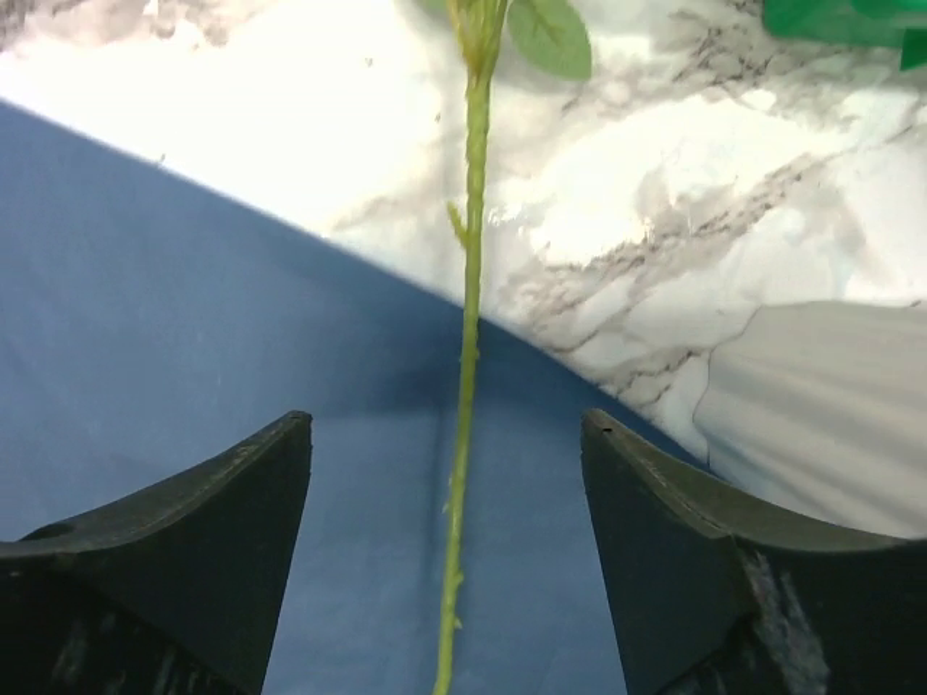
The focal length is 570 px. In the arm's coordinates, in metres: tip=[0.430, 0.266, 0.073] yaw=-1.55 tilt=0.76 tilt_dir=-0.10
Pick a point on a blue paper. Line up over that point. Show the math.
Blue paper: pixel (171, 317)
Where the gripper would land: (432, 389)
Gap right in the picture: about -0.085 m
Gap up in the picture: about 0.027 m
Picture right, in the arm's axes = (cos(yaw), sin(yaw)) = (cos(-1.55), sin(-1.55)) = (0.021, -1.000)
Picture up, in the arm's axes = (-sin(yaw), cos(yaw)) = (1.000, 0.021)
Move = gap right * picture right + gap up * picture up = -0.085 * (0.021, -1.000) + 0.027 * (1.000, 0.021) = (0.025, 0.086) m
New position = tip + move = (0.430, 0.266) + (0.025, 0.086) = (0.455, 0.352) m
Length of the move = sqrt(0.025^2 + 0.086^2) = 0.090 m
Already lined up (within 0.02 m)? 0.090 >= 0.02, so no
